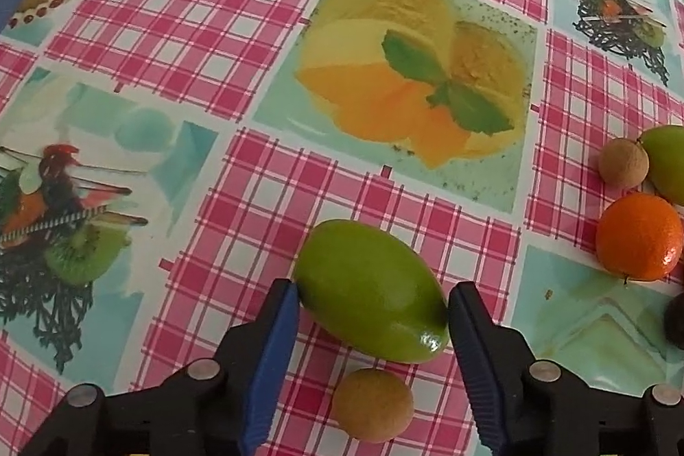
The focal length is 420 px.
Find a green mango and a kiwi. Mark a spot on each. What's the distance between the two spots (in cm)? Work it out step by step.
Green mango: pixel (367, 289), depth ≈ 11.2 cm
Kiwi: pixel (81, 258), depth ≈ 13.1 cm
Offset in the image plane ≈ 10.9 cm
Depth offset = 13.1 − 11.2 = 1.9 cm
Total distance = √(offset in the image plane² + depth offset²) = √(10.9² + 1.9²) = 11.1 cm
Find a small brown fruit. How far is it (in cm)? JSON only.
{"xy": [622, 158], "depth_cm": 16.6}
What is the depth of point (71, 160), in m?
0.144
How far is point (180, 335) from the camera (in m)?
0.129
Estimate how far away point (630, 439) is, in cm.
5.7
